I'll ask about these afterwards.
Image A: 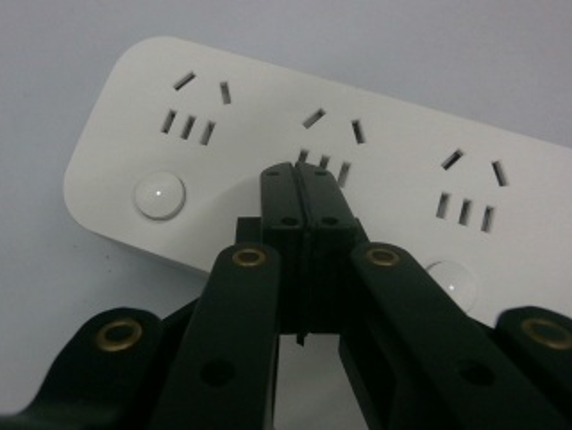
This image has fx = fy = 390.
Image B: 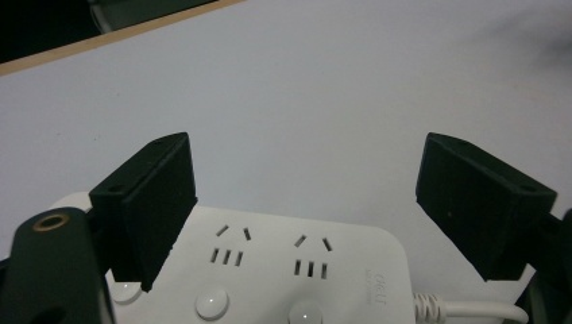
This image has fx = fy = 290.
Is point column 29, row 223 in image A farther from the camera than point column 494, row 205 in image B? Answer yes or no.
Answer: yes
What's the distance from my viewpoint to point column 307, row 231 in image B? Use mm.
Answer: around 157 mm
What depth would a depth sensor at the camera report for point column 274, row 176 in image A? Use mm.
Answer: around 101 mm
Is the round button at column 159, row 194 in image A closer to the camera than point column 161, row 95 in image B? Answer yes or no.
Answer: yes
